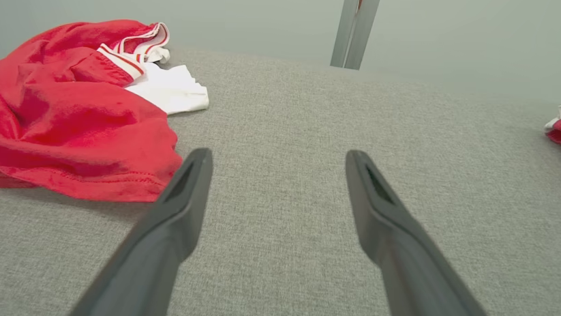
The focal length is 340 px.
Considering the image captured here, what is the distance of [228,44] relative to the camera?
30.67 inches

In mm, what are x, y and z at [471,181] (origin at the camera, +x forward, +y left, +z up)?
(288, -163, -20)

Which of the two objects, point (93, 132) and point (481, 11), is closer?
point (93, 132)

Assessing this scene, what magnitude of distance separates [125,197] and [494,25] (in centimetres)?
85.8

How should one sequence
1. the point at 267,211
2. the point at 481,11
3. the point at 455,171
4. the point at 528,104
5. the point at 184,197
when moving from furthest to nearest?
the point at 481,11 → the point at 528,104 → the point at 455,171 → the point at 267,211 → the point at 184,197

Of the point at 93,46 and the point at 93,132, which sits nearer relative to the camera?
the point at 93,132

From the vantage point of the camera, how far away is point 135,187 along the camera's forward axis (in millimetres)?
198

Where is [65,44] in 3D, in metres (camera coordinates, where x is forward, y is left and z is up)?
(0.337, 0.231, 0.121)

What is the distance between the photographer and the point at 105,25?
0.389 metres

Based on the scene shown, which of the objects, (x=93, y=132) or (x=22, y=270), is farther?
(x=93, y=132)

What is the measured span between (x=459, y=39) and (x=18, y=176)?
0.859 m

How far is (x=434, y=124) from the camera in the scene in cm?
35.6

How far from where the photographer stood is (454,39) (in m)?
0.764

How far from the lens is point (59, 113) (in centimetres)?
23.2

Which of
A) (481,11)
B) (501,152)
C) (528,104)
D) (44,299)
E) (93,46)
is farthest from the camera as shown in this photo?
(481,11)

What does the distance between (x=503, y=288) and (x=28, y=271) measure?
0.944 feet

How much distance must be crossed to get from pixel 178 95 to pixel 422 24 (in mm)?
653

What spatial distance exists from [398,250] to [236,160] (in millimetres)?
208

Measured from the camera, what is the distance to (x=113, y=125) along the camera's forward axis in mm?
244

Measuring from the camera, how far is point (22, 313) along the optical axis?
0.168 metres

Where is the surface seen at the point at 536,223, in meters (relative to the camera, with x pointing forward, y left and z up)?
(0.259, -0.197, -0.050)

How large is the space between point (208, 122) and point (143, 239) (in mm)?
244

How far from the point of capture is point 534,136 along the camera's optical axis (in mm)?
369
